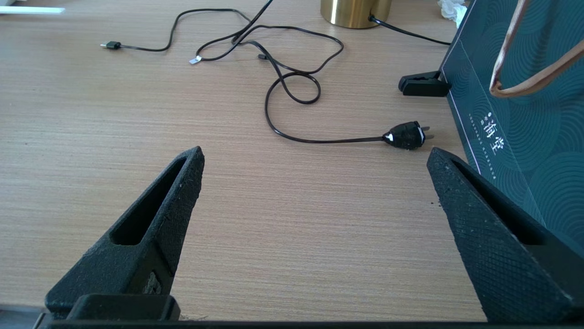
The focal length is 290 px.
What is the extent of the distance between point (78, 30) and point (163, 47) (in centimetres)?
16.5

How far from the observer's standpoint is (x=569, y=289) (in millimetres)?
62

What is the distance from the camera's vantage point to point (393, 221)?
29.3 cm

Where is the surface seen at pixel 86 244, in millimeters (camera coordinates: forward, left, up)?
(274, 196, -74)

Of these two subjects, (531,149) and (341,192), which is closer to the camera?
(531,149)

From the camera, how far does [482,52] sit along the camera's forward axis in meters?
0.322

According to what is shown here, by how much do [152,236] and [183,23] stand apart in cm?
51.8

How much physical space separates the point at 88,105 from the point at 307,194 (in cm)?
31.6

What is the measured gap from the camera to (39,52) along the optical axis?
452 mm

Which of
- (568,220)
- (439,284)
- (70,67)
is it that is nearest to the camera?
(568,220)

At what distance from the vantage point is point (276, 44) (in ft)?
1.520

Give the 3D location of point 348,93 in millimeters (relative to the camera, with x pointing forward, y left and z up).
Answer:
(399, -75, 98)

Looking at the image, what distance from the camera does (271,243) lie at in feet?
0.914

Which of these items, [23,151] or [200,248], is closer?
[200,248]

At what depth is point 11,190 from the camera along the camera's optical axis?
1.018 feet

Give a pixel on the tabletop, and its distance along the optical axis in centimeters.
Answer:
(292,219), 29.3 centimeters

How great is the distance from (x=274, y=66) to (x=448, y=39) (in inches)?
11.33

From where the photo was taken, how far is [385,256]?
0.896 feet
